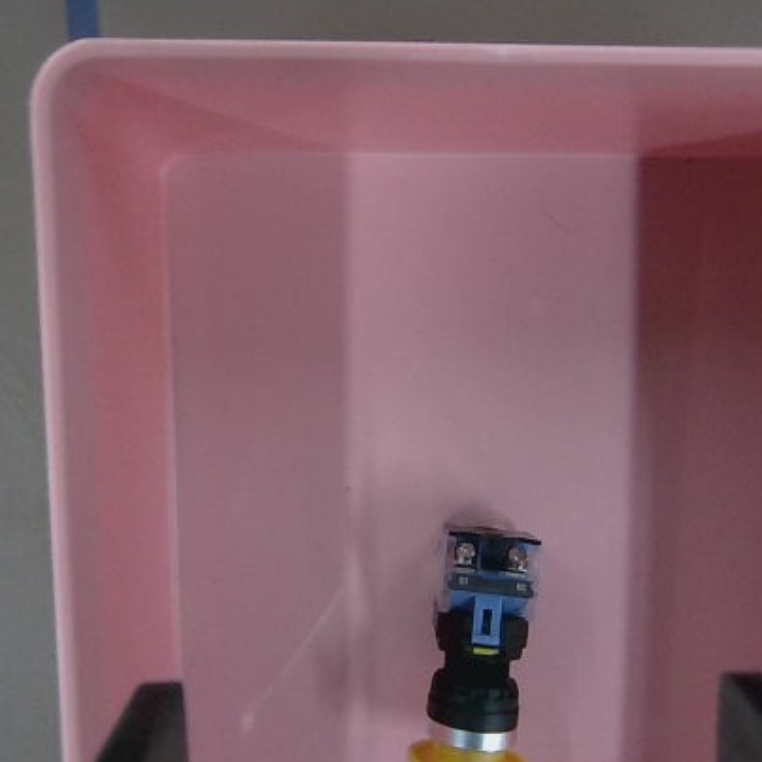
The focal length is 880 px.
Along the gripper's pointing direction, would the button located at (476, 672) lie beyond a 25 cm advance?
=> no
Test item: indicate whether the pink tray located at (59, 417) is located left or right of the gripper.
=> Left for the pink tray located at (59, 417).
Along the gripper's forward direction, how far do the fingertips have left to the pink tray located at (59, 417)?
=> Roughly 4 cm.
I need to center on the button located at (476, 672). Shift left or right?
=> That's right.
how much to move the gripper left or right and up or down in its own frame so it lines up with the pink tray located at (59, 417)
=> You'd move 8 cm left and 5 cm up.
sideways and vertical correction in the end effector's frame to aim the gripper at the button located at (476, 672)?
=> It's 2 cm right and 4 cm down.
